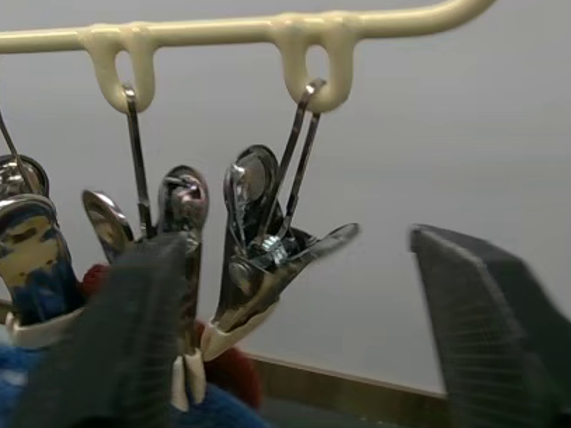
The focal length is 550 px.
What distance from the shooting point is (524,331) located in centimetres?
7.1

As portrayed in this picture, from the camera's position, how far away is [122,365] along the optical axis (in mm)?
67

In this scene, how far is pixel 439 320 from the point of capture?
97mm

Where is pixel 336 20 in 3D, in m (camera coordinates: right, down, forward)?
(0.015, -0.058, 0.162)

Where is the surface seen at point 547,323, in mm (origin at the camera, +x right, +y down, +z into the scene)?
(34, 14, 73)

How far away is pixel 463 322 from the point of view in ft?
0.280

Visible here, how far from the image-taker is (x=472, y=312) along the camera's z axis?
8.2 cm

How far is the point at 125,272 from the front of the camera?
0.273ft

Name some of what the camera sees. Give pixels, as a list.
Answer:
- free metal clip (261, 232)

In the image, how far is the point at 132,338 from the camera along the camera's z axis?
2.78 inches

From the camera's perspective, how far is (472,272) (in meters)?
0.083
